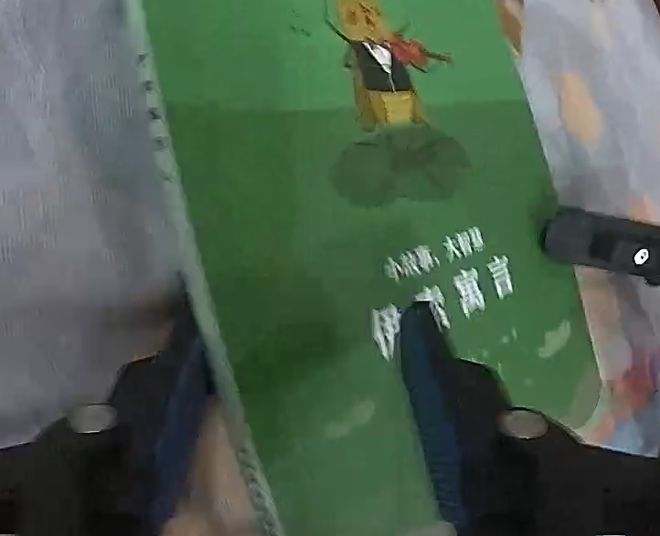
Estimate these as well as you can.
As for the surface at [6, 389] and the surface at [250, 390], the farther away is the surface at [250, 390].
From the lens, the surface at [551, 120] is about 9.6 inches away.
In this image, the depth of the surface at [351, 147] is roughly 6.0 inches.
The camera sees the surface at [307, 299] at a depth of 5.3 inches.
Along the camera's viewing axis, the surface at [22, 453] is 2.9 inches out.
